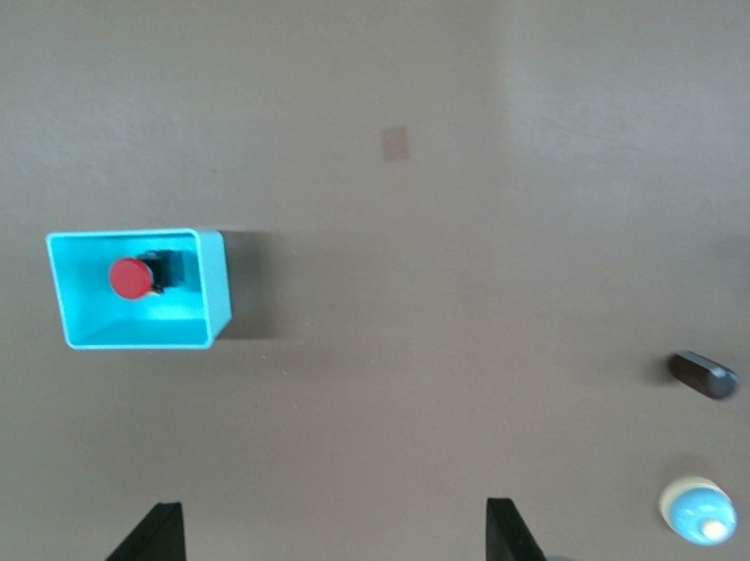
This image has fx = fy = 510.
For the blue bin at (x=186, y=316) to be centred across the width of the image, it must move to the right.
In order to be centred horizontally, the red button would have to be shifted to the right.
